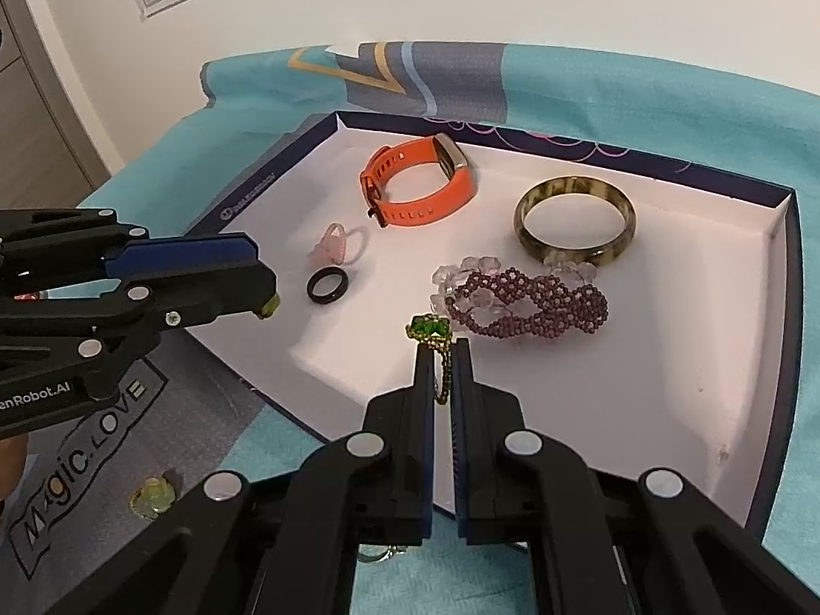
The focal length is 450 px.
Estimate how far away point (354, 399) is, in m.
0.179
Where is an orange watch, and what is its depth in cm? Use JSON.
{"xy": [437, 148], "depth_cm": 27.4}
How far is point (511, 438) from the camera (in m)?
0.080
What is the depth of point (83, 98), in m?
1.020
